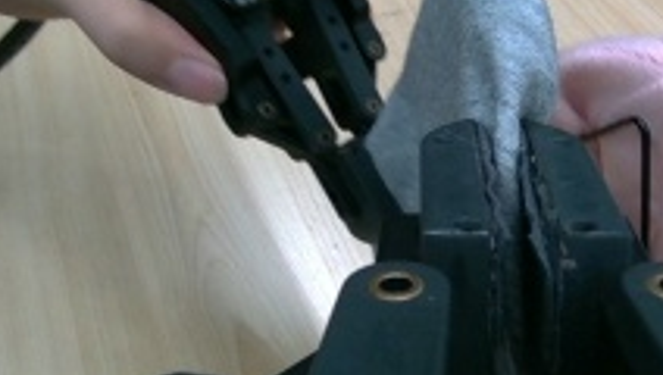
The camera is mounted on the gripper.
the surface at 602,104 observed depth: 241 mm.
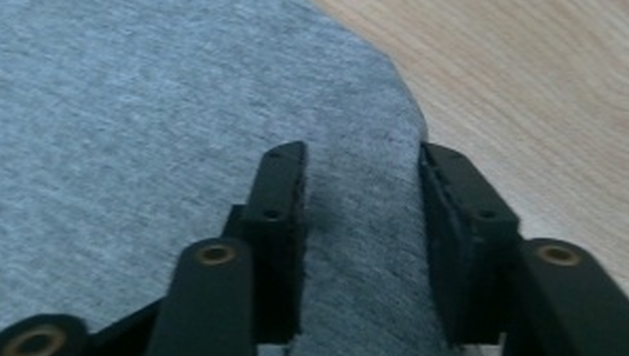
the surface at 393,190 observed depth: 93 mm.
